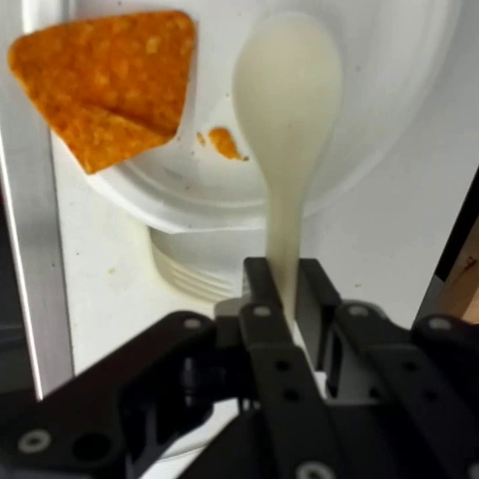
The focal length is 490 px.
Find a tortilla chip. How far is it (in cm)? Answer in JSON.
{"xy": [114, 73], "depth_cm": 14.9}
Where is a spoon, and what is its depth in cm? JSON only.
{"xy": [288, 99], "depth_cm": 16.7}
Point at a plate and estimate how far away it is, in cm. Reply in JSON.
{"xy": [381, 99], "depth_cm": 19.5}
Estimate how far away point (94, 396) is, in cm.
9.5
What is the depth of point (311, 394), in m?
0.089
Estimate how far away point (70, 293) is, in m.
0.205
